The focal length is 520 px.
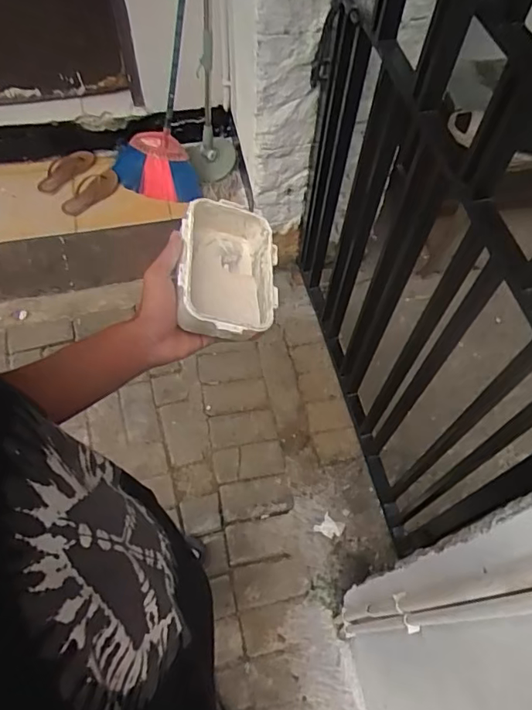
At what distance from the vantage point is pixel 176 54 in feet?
5.01

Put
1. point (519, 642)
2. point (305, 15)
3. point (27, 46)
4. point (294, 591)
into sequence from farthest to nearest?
point (27, 46) → point (294, 591) → point (305, 15) → point (519, 642)

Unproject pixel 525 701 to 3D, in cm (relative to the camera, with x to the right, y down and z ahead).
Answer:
(25.4, 33.9, 51.0)

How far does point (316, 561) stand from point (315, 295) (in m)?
0.84

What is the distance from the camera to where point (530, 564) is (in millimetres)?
438

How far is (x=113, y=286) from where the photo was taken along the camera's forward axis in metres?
1.85

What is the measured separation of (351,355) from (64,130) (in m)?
1.21

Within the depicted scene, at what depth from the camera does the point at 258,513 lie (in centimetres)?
151.6

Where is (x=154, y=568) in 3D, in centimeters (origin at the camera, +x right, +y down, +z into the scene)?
(-8.0, 15.3, 37.3)

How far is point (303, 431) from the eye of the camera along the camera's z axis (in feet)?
5.44

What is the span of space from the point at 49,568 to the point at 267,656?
126.3cm

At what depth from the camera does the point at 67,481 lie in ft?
0.98

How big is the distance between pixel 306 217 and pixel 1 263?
1.00 m

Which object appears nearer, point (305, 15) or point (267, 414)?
point (305, 15)

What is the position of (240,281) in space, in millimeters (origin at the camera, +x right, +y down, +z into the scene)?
(-28, -82, 581)

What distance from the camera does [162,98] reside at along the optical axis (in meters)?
1.67

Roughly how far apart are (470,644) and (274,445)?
3.419ft

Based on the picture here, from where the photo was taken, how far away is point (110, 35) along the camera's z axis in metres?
1.56

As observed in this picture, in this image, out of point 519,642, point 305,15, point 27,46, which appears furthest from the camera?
point 27,46

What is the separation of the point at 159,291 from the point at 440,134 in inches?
24.68

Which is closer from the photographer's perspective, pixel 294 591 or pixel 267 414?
pixel 294 591

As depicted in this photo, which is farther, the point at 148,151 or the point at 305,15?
the point at 148,151

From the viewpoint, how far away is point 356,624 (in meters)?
1.18
